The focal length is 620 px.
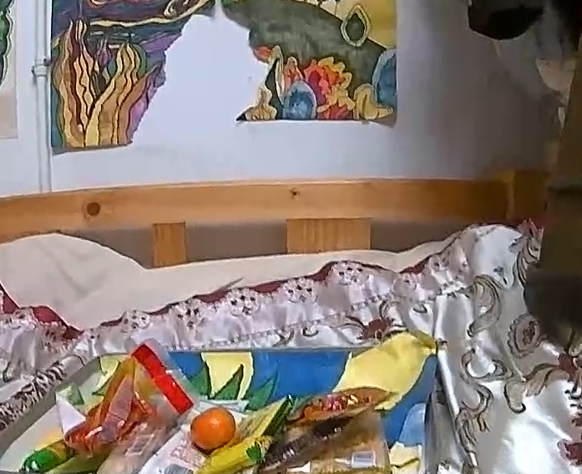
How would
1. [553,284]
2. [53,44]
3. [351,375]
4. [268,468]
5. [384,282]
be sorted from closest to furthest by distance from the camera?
[268,468], [553,284], [351,375], [384,282], [53,44]

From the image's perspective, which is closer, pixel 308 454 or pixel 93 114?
pixel 308 454

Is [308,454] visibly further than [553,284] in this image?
No

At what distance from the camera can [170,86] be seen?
0.922m

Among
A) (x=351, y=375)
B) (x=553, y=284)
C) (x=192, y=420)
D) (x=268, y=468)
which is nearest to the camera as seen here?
(x=268, y=468)

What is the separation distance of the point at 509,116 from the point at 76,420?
0.790m

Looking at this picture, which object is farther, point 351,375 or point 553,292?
point 351,375

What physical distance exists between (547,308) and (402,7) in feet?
1.872

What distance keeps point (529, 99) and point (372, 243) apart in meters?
0.356

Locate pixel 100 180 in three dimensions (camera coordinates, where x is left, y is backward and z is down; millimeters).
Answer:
(290, -932, -93)

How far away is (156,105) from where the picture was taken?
3.036ft

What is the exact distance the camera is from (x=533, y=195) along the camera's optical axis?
0.879 m

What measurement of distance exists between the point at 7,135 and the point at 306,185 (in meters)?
0.476

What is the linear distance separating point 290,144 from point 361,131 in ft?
0.363

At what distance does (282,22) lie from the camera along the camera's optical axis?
3.014 feet

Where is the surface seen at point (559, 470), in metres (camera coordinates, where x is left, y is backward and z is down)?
(-0.208, -0.421, 0.169)

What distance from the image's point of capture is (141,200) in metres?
0.879

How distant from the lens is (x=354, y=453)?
41.1 centimetres

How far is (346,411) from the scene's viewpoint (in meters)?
0.439

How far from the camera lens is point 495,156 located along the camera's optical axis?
954 mm

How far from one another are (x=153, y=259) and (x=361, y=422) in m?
0.515

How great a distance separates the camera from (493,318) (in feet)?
2.073

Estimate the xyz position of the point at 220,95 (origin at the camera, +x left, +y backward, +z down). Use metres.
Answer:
(0.103, -0.929, -0.216)
